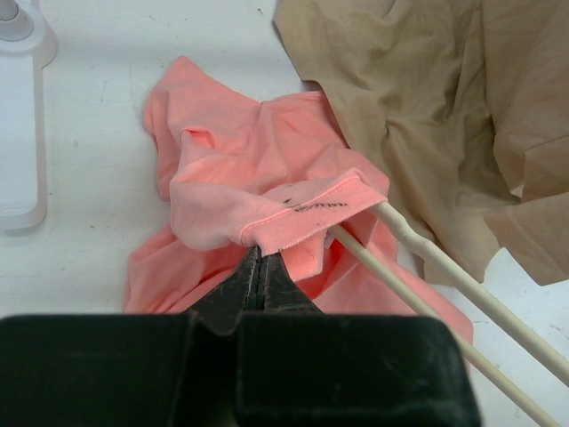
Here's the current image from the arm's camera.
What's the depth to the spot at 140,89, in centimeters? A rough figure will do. 36
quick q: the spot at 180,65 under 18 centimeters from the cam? No.
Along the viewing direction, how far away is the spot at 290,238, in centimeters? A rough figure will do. 14
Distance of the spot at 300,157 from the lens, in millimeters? 343
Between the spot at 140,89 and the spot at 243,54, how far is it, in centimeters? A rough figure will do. 12
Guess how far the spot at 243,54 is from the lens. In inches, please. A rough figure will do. 16
